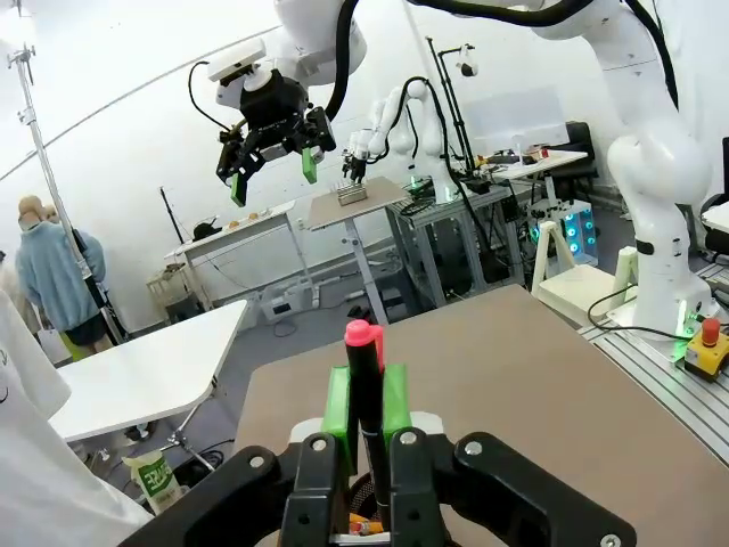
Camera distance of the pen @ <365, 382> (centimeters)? 14.1 centimeters.
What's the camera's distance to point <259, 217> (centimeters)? 350.1 centimeters.
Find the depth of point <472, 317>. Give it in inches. 31.0 inches.
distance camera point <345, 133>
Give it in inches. 152.3 inches.
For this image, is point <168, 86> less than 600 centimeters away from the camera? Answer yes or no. Yes.
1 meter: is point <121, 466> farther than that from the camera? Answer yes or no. Yes.
